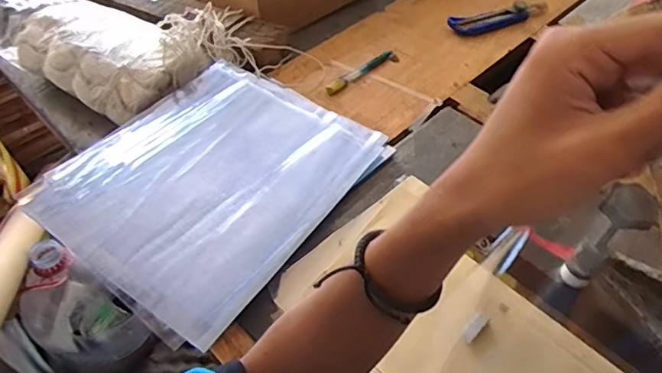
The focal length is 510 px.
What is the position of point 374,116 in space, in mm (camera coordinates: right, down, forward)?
(59, -94, 684)

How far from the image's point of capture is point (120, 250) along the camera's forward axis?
532mm

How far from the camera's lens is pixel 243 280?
0.49 m

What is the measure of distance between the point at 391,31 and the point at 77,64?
1.537ft

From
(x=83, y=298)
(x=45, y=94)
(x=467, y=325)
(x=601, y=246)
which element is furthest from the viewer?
(x=83, y=298)

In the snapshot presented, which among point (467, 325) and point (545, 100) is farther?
point (467, 325)

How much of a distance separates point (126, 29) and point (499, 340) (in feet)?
2.04

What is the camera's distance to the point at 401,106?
69.1 cm

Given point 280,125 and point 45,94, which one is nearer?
point 280,125

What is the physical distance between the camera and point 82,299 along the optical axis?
120.5cm

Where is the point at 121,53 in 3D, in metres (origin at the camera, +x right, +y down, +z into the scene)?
(-0.279, -0.177, 0.679)

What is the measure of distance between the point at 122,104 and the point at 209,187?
19.5 centimetres

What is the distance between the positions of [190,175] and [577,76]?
1.560 feet

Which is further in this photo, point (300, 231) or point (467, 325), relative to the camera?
point (300, 231)

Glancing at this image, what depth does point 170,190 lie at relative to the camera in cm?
58.2

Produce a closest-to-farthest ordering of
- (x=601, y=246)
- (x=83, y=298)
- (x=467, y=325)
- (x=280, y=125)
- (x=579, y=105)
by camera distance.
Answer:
(x=579, y=105) < (x=601, y=246) < (x=467, y=325) < (x=280, y=125) < (x=83, y=298)

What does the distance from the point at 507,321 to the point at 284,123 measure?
0.35 meters

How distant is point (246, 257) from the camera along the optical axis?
1.686 feet

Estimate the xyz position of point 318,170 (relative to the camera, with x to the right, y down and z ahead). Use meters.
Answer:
(-0.014, -0.019, 0.584)

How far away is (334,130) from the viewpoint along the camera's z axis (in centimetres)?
62.9

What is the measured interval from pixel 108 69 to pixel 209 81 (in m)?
0.13

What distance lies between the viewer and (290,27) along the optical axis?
814mm

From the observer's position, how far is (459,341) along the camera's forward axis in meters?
0.47
